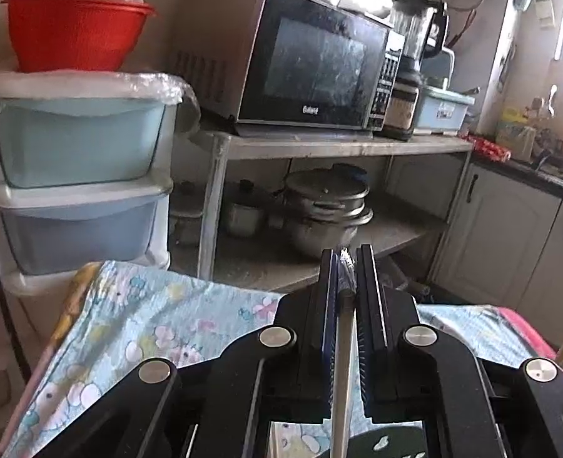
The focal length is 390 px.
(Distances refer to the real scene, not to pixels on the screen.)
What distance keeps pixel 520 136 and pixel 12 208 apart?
5.992 feet

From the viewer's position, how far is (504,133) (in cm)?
165.3

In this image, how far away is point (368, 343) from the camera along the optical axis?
0.262ft

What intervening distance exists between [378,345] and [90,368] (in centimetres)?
43.6

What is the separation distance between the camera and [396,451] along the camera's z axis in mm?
253

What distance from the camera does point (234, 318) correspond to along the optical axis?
0.563m

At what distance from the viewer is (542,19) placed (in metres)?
1.421

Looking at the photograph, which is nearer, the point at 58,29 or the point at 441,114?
the point at 58,29

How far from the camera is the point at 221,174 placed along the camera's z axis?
25.71 inches

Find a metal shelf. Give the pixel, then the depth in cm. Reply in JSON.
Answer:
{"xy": [341, 147], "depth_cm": 83.5}

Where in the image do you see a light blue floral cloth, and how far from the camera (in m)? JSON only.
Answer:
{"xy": [139, 330], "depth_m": 0.492}

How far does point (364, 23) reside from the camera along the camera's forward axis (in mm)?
755

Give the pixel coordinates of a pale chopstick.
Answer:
(341, 429)

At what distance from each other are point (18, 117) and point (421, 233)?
130.7 centimetres

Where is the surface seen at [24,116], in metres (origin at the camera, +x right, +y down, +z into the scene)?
(-0.372, -0.139, 0.443)

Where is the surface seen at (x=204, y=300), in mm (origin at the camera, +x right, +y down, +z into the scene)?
(-120, 111, 585)

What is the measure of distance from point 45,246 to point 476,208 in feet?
4.858

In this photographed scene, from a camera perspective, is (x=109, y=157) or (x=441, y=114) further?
(x=441, y=114)

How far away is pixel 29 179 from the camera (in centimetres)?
50.5
